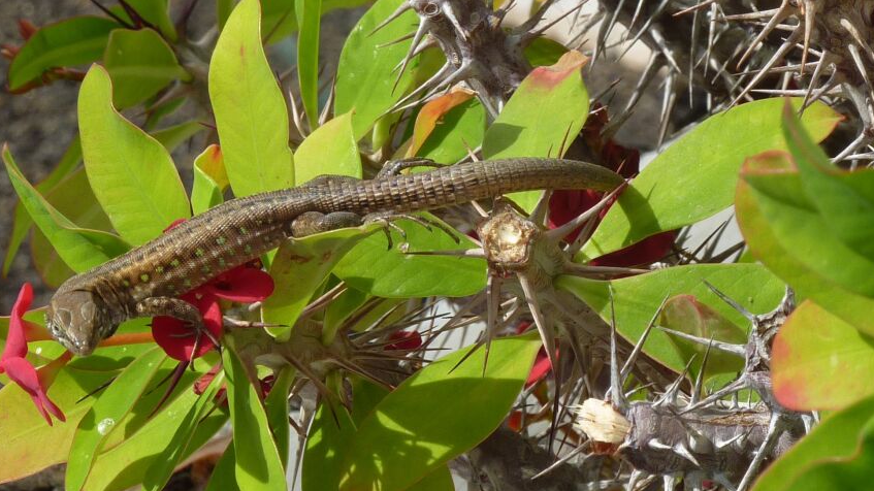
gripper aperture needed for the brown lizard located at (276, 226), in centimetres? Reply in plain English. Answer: The physical width of the brown lizard located at (276, 226) comes out to 1.1 centimetres.
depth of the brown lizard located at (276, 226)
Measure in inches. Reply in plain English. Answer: From where the picture was taken, the brown lizard located at (276, 226) is about 15.1 inches away.
